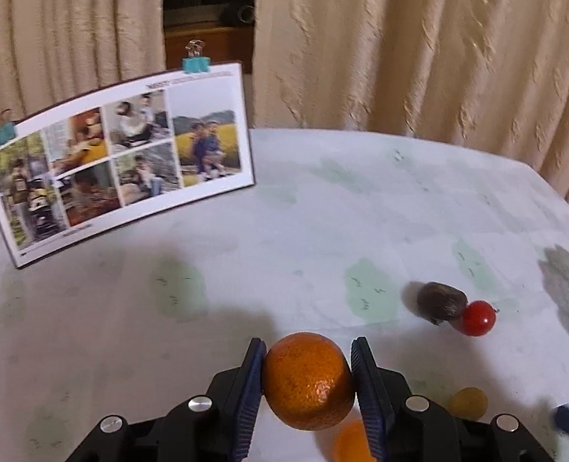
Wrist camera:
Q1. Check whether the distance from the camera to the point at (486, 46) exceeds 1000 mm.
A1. No.

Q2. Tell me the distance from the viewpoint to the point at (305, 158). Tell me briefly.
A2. About 397 mm from the camera.

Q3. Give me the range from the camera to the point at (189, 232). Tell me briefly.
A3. Around 282 mm.

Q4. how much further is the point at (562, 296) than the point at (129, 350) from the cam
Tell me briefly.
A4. Roughly 44 mm farther from the camera.

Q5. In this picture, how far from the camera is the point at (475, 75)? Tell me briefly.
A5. Looks like 528 mm.

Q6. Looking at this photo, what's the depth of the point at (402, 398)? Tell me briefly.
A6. That's 75 mm.

